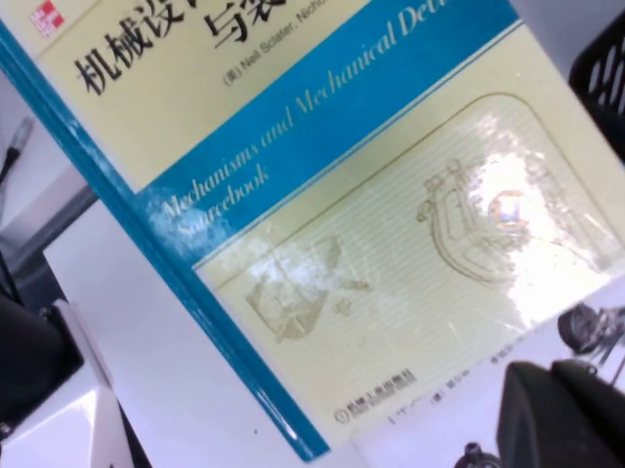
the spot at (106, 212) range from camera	24 in.
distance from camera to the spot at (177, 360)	19 in.
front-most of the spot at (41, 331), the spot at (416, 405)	The spot at (416, 405).
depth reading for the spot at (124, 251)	23 in.
